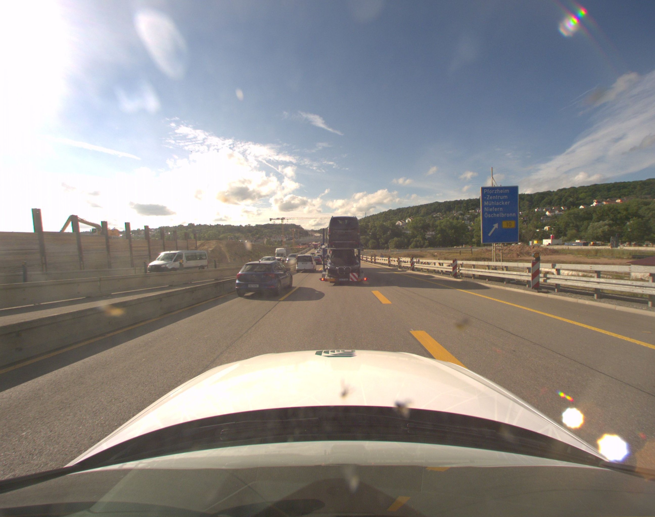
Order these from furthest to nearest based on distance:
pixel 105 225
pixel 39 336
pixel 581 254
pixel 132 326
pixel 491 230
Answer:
pixel 581 254 → pixel 105 225 → pixel 491 230 → pixel 132 326 → pixel 39 336

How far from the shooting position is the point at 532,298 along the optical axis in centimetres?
840

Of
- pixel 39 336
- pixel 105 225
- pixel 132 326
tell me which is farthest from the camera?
pixel 105 225

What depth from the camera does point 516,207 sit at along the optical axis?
13047 mm

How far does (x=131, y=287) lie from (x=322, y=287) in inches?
364

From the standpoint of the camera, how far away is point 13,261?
18.9 m

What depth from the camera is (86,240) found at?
24724 millimetres

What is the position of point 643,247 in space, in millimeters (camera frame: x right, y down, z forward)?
(101527, -3234, 79902)

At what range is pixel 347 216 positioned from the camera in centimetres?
1360

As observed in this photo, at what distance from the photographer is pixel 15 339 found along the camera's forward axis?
3750 mm

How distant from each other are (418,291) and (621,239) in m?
105

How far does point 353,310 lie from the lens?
7.00 metres

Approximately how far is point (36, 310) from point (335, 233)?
457 inches

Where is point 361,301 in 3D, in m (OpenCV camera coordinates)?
(1.00, 1.51, 8.44)

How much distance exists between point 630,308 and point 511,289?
13.3 ft

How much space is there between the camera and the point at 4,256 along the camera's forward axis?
60.1 ft

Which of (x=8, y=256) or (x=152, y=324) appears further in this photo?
(x=8, y=256)

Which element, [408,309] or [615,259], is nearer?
[408,309]

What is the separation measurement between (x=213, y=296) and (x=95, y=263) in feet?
84.5

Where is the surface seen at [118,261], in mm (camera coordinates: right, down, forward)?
(-24733, 562, 28445)

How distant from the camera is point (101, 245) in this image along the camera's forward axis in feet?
86.6

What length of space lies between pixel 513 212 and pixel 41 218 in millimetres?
35290

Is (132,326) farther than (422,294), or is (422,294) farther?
(422,294)
